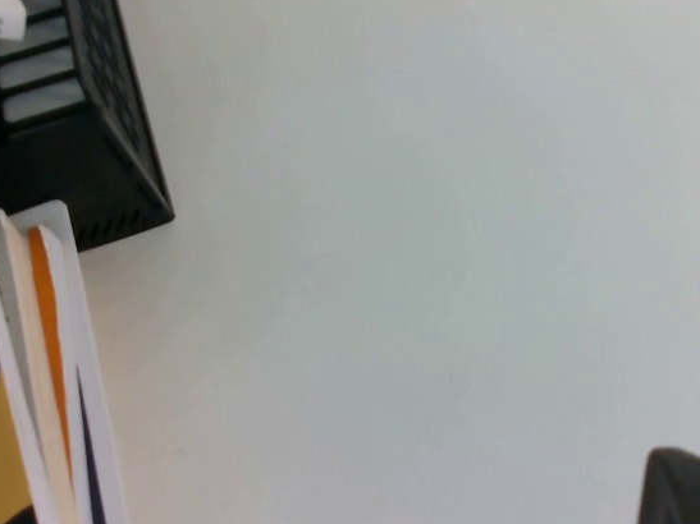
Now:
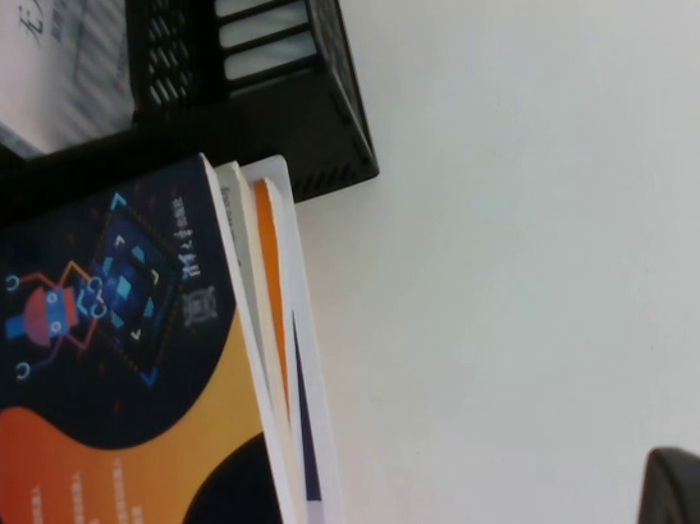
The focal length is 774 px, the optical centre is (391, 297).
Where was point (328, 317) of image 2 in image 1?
[123, 369]
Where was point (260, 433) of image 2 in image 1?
[29, 506]
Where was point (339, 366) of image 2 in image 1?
[137, 420]
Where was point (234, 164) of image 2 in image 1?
[0, 212]
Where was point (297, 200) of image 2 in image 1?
[82, 247]
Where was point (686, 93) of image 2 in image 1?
[467, 134]
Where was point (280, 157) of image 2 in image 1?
[59, 202]
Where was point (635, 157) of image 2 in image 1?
[424, 195]
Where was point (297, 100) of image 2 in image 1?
[70, 144]
